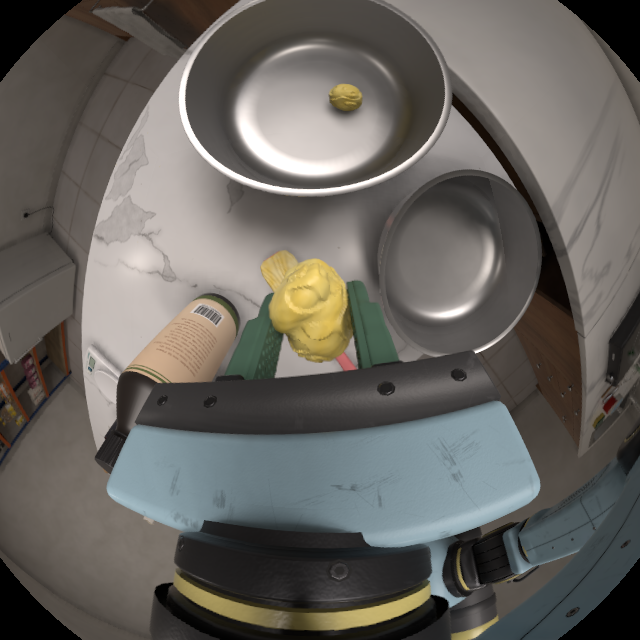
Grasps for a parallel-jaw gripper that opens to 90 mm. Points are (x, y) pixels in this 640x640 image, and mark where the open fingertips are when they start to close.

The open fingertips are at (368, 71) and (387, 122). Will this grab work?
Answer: No

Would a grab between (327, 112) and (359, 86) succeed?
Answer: Yes

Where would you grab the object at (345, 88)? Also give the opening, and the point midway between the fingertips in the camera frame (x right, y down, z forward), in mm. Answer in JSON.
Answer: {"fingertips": [[319, 96], [370, 105]], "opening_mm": 61, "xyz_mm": [30, -258, 197]}

